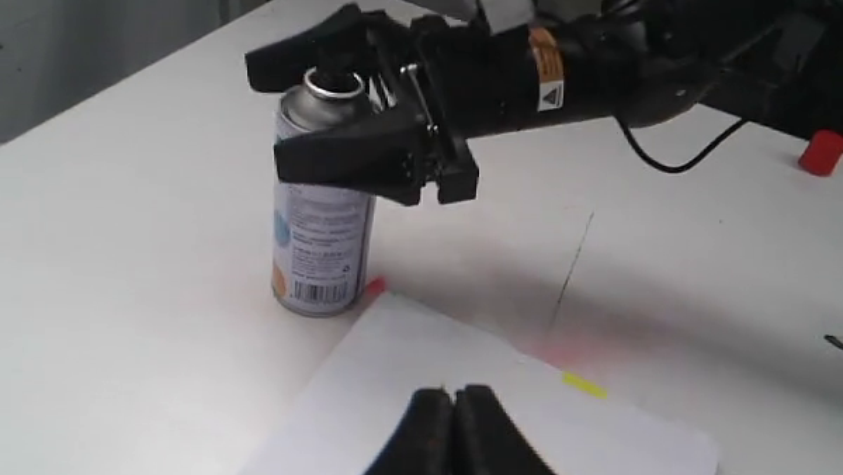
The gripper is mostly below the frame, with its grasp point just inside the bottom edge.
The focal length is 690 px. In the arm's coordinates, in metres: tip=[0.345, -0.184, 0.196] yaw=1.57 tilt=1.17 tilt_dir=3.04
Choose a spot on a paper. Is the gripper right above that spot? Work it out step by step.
Paper: pixel (562, 454)
Where the gripper would land: below the picture
Gap right in the picture ~ 0.118 m
Gap up in the picture ~ 0.154 m
Picture right, in the arm's axes = (cos(yaw), sin(yaw)) = (cos(1.57), sin(1.57)) = (0.001, 1.000)
Picture up, in the arm's axes = (-sin(yaw), cos(yaw)) = (-1.000, 0.001)
Move = gap right * picture right + gap up * picture up = 0.118 * (0.001, 1.000) + 0.154 * (-1.000, 0.001) = (-0.154, 0.118) m
Target = tip + move = (0.345, -0.184) + (-0.154, 0.118) = (0.191, -0.066) m
Length of the move = sqrt((-0.154)**2 + 0.118**2) = 0.194 m
Lined up (within 0.02 m)? 0.194 >= 0.02, so no
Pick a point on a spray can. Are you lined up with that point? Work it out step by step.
Spray can: pixel (325, 243)
Where the gripper would land: below the picture
Gap right in the picture ~ -0.035 m
Gap up in the picture ~ 0.236 m
Picture right, in the arm's axes = (cos(yaw), sin(yaw)) = (cos(1.57), sin(1.57)) = (0.001, 1.000)
Picture up, in the arm's axes = (-sin(yaw), cos(yaw)) = (-1.000, 0.001)
Move = gap right * picture right + gap up * picture up = -0.035 * (0.001, 1.000) + 0.236 * (-1.000, 0.001) = (-0.236, -0.035) m
Target = tip + move = (0.345, -0.184) + (-0.236, -0.035) = (0.109, -0.219) m
Length of the move = sqrt((-0.236)**2 + (-0.035)**2) = 0.239 m
Lined up (within 0.02 m)? 0.239 >= 0.02, so no
